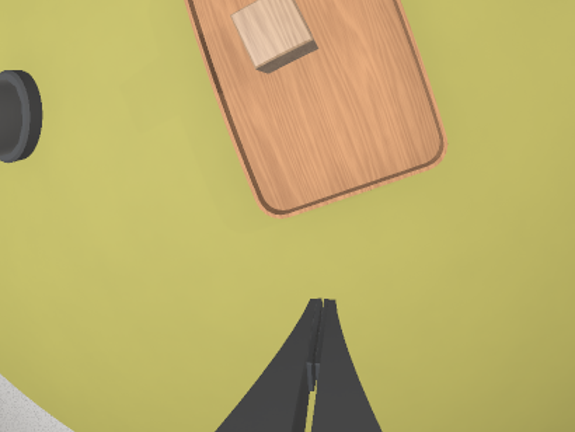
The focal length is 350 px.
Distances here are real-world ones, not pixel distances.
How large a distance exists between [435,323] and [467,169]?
13.4cm

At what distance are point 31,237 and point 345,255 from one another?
1.093ft

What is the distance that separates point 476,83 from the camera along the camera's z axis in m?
0.209

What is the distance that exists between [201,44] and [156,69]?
0.159 feet

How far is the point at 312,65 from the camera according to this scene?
0.733ft

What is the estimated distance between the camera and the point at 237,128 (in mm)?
246

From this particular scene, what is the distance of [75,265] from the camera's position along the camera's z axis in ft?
1.047

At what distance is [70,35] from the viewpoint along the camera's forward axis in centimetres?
24.7

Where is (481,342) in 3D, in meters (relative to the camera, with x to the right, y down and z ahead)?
(0.171, 0.120, 0.273)

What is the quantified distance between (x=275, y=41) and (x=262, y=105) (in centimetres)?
5.7

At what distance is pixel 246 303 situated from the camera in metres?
0.294

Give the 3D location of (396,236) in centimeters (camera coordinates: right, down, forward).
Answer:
(8.1, 1.6, 25.4)

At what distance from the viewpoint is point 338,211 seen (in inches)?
10.05

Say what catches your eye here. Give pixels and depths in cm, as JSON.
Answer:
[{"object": "block", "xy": [274, 31], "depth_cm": 18.5}, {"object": "tray", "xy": [330, 93], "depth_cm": 22.7}]

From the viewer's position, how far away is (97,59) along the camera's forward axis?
250 millimetres
